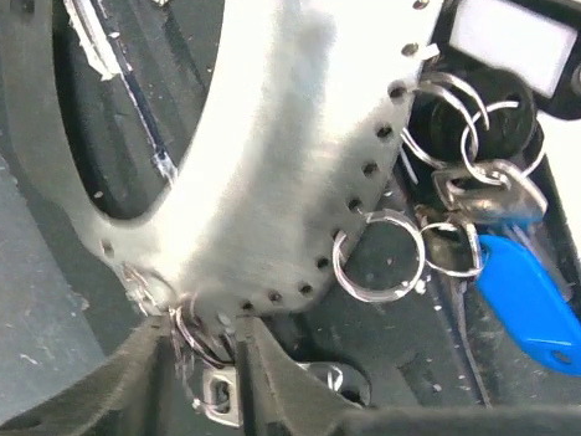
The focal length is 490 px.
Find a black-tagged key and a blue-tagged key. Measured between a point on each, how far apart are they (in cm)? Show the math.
Black-tagged key: pixel (512, 131), depth ≈ 10.9 cm
Blue-tagged key: pixel (514, 285), depth ≈ 12.2 cm
Offset in the image plane ≈ 3.6 cm
Depth offset = 12.2 - 10.9 = 1.3 cm
Total distance = √(offset in the image plane² + depth offset²) = √(3.6² + 1.3²) = 3.8 cm
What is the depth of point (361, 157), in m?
0.123
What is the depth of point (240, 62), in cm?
12.5
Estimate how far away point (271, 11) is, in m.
0.117
